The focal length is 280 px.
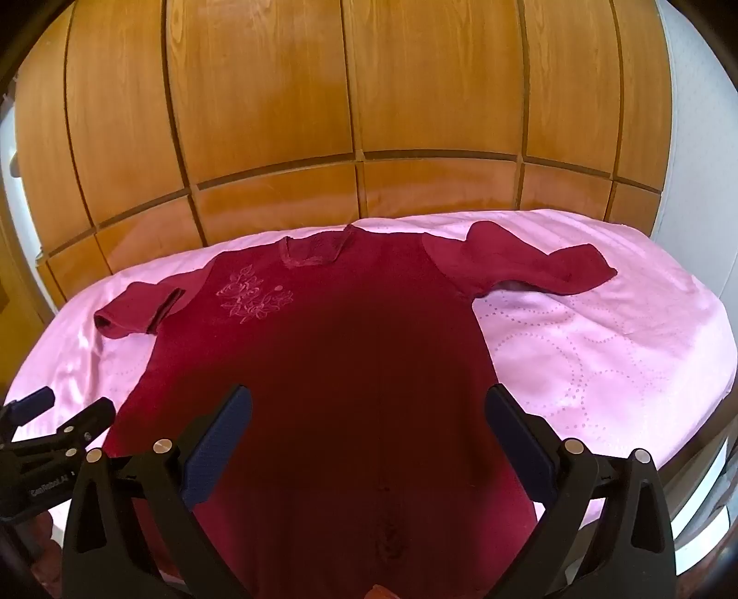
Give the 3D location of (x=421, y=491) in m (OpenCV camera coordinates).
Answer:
(0.040, 0.137, 0.175)

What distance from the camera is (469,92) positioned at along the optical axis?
404mm

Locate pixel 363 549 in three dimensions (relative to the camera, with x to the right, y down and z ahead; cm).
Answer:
(-0.3, 16.9, 14.4)

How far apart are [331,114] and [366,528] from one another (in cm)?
59.0

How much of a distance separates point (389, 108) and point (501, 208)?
33.3 cm

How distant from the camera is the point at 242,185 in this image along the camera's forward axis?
51.0 cm

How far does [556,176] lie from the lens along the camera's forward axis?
0.509m

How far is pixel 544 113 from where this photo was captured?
41.5cm

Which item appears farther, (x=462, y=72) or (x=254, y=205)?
(x=254, y=205)

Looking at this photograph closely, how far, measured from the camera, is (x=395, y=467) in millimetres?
194

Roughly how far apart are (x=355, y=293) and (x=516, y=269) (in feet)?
0.703

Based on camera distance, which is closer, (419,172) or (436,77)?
(436,77)

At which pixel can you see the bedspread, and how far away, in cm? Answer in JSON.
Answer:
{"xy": [600, 360], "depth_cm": 23.4}

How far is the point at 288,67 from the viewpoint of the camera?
0.364 meters

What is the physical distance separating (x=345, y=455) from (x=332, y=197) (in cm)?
49.1

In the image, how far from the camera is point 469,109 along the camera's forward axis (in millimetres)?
428

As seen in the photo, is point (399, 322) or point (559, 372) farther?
point (399, 322)

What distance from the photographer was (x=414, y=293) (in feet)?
1.149
